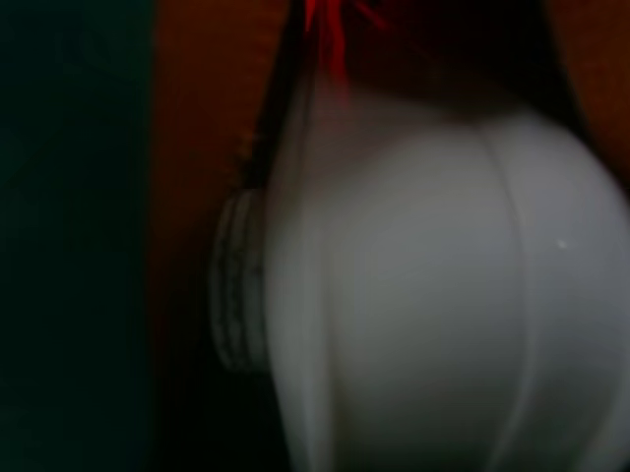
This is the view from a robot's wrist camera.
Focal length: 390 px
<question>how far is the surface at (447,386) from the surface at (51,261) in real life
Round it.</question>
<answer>About 6cm.</answer>
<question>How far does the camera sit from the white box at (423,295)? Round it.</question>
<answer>About 6cm.</answer>
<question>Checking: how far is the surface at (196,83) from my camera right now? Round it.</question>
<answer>About 5cm.</answer>
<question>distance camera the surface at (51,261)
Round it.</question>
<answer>About 5cm.</answer>
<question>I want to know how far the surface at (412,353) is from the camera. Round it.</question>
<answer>About 5cm.</answer>
